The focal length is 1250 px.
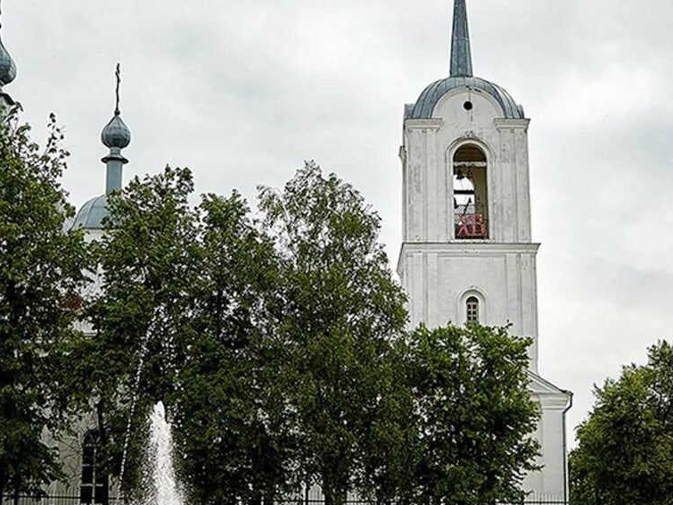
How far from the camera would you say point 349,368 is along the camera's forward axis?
32.6m

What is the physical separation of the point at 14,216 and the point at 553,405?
2044 cm

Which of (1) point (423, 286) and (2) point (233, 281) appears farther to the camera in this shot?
(1) point (423, 286)

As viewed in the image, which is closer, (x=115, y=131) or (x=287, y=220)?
(x=287, y=220)

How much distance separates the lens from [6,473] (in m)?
34.1

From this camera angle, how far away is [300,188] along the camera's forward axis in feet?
117

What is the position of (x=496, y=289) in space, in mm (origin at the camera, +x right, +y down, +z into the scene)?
(5906, 1365, 46616)

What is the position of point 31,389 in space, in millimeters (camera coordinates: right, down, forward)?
(-8573, 3852, 34785)

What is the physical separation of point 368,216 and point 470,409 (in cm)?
606

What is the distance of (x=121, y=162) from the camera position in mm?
54414

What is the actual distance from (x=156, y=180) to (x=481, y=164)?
16440mm

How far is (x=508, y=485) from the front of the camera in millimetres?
34658

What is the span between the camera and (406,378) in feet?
115

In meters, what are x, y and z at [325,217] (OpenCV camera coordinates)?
(-0.31, -0.99, 35.31)

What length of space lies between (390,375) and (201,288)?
587 cm

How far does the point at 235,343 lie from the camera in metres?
35.2

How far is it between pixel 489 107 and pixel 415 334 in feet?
45.8

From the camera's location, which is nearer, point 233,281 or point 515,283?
point 233,281

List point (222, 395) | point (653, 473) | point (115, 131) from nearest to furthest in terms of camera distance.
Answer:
point (222, 395) → point (653, 473) → point (115, 131)

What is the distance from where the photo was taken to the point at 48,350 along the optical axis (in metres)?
35.1

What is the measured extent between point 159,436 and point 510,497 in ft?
33.8

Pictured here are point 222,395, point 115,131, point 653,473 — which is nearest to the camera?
point 222,395

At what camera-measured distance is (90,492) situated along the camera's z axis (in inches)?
1581
